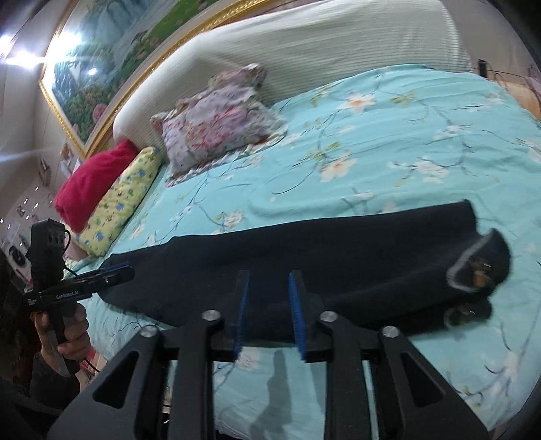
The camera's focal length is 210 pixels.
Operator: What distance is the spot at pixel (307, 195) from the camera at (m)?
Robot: 0.295 metres
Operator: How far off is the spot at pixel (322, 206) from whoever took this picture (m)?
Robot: 0.256 metres
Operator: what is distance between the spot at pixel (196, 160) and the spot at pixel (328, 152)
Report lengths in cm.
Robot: 42.2 centimetres
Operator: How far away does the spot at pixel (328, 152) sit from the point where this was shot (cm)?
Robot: 33.8 centimetres
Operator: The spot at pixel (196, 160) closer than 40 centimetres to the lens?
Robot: No
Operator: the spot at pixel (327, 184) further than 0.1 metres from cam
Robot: Yes
